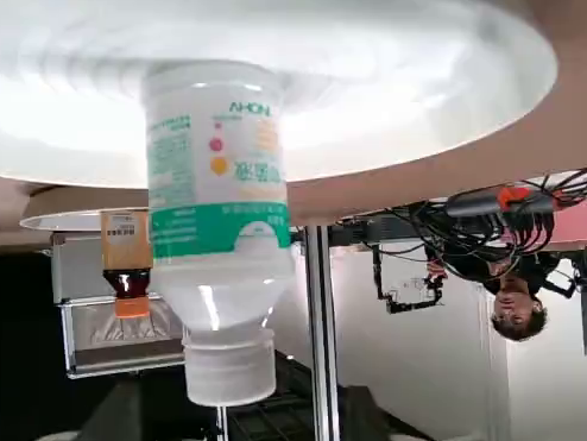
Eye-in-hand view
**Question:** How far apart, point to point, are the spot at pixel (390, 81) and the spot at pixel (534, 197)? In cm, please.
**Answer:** 52.4

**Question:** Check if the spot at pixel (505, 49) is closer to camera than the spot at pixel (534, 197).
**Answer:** yes

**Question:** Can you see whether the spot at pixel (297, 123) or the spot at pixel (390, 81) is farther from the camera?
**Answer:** spot at pixel (297, 123)

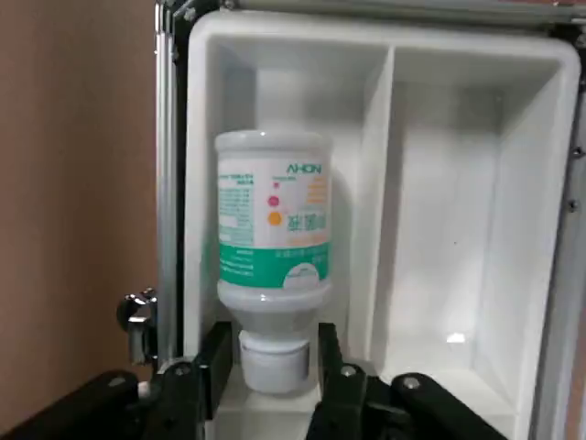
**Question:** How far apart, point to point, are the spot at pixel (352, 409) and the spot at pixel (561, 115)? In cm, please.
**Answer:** 13.0

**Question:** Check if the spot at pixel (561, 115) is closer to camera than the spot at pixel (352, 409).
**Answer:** no

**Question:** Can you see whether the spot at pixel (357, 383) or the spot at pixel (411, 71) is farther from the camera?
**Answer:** spot at pixel (411, 71)

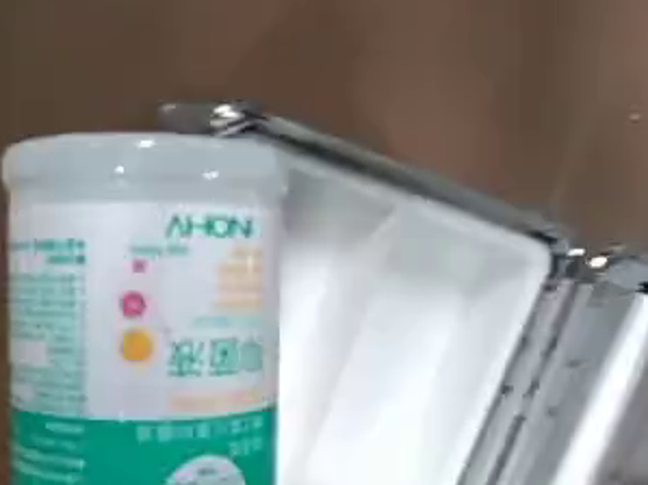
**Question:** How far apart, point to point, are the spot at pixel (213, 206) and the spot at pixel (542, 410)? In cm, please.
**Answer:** 26.2

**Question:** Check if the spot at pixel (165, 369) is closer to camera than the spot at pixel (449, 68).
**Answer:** yes

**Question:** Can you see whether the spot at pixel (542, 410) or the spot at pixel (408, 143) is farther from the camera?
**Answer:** spot at pixel (408, 143)

